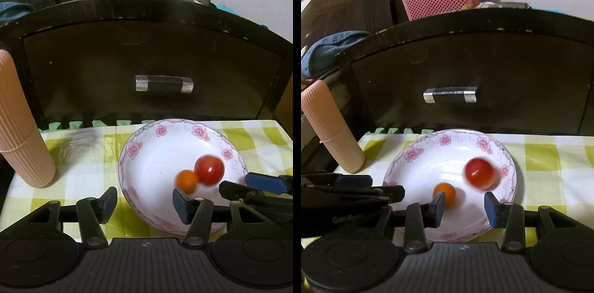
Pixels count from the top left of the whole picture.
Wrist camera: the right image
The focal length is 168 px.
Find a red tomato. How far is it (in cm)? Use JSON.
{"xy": [480, 173], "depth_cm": 21.0}
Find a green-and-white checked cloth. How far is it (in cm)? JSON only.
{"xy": [571, 171], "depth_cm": 21.7}
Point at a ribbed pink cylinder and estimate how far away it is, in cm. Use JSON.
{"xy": [331, 128], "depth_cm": 21.1}
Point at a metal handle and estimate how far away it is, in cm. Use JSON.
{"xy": [450, 94], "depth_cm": 25.5}
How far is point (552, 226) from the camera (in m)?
0.066
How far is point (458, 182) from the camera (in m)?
0.240
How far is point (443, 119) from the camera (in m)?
0.316
